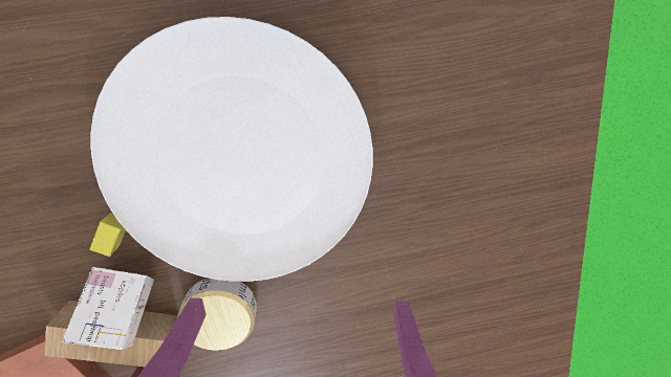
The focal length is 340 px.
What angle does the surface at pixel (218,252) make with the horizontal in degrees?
~17 degrees
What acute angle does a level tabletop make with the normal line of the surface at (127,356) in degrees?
~90 degrees
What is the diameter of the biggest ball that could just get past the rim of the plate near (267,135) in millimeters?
~269 millimeters
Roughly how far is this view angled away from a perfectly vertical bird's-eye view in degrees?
~22 degrees
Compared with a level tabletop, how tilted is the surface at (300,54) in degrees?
~24 degrees
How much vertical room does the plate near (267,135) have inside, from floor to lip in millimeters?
~20 millimeters
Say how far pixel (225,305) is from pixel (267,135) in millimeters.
~194 millimeters
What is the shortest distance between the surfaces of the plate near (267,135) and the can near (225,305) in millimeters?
~8 millimeters
